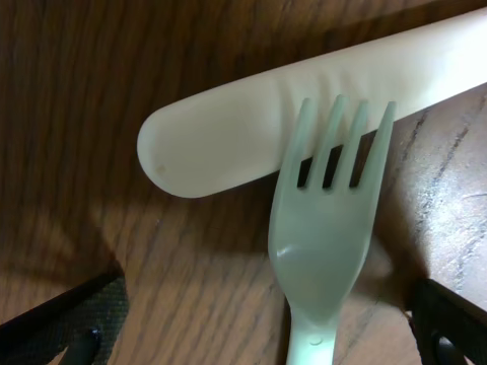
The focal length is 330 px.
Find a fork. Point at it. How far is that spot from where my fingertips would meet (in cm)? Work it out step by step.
Where the fingertips would meet: at (265, 301), depth ~ 9.5 cm
Fork: at (322, 217), depth ~ 7.9 cm
Forward = object depth - fingertip depth = 7.9 - 9.5 = -1.6 cm
Right of the fingertips ~ 1.4 cm
Down from the fingertips ~ -2.6 cm
Total distance = sqrt(forward**2 + right**2 + down**2) = sqrt((-1.6)**2 + 1.4**2 + (-2.6)**2) = 3.4 cm
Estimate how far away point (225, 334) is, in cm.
10.3
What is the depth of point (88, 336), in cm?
8.0
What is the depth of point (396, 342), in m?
0.103
